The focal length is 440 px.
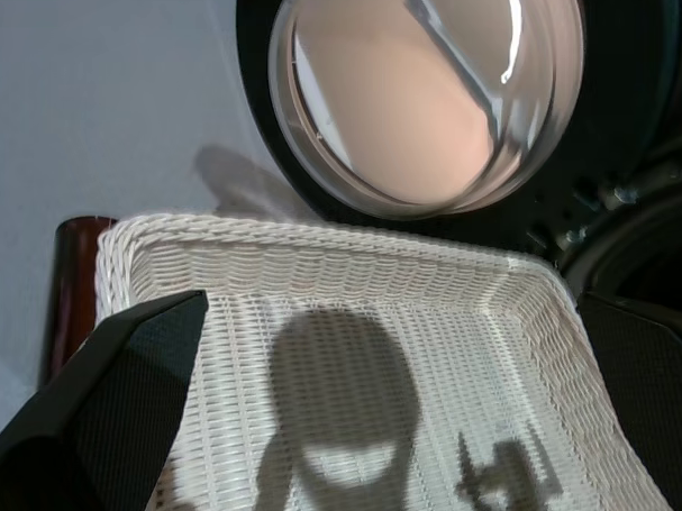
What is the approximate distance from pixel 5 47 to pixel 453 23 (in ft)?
2.745

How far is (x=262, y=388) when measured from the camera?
296mm

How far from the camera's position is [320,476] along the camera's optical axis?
285 mm

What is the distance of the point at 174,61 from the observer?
3.160 feet

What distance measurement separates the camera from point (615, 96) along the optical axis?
34.6 centimetres

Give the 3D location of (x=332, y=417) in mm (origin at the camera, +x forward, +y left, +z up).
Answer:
(311, 6, -115)

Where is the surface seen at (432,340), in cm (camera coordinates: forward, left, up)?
(40.3, -8.4, -7.9)

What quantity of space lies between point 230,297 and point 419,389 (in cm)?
17.3

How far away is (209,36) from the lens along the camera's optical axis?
1057 millimetres

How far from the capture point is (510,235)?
464 millimetres

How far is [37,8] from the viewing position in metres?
0.874

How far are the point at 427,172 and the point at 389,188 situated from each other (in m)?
0.040

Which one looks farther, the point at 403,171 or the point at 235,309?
the point at 403,171

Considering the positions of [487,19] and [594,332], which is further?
[487,19]

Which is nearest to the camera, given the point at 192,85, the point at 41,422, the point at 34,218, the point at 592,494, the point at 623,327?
the point at 41,422

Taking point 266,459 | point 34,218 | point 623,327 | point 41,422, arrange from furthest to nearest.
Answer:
point 34,218 > point 266,459 > point 623,327 > point 41,422

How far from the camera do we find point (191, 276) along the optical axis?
0.294 metres

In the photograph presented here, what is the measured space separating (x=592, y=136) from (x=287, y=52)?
283 mm

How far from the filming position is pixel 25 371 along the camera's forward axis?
541 millimetres

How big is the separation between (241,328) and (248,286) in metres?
0.031

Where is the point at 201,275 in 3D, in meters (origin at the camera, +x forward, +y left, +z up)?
(0.298, 0.094, -0.014)

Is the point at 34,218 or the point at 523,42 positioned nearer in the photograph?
the point at 523,42

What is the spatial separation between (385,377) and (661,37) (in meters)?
0.322
